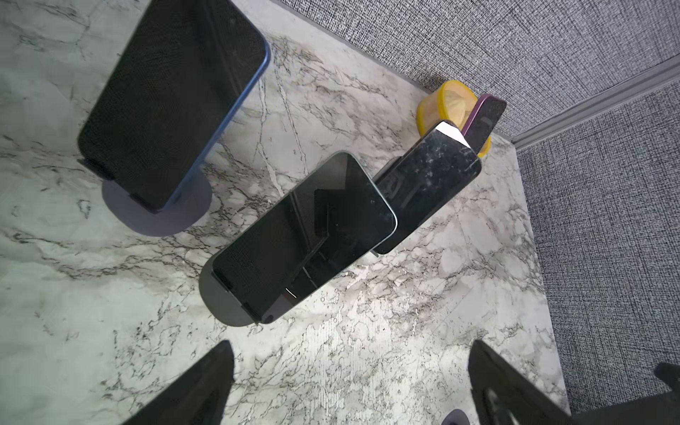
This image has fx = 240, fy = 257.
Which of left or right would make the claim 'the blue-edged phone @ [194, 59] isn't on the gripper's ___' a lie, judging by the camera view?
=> Left.
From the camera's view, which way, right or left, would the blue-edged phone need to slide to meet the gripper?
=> Right.
